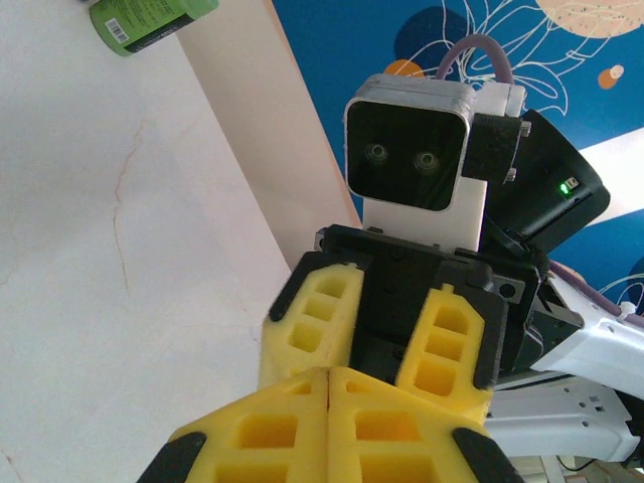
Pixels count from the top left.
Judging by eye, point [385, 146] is 14.5 centimetres from the camera.
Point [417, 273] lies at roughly 16.1 centimetres from the camera.
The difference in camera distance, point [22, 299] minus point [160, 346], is -8.6 centimetres.
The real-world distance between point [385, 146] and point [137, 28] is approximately 32.9 centimetres.
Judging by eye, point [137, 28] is 35.8 centimetres from the camera.
